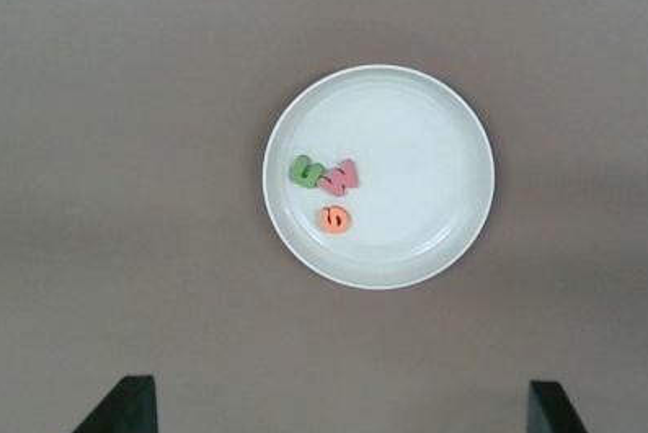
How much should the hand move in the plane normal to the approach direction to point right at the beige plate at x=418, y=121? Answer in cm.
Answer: It's 4.0 centimeters to the right and 5.1 centimeters up.
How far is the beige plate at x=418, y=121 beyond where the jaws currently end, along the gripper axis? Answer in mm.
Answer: That'd be 395 millimeters.
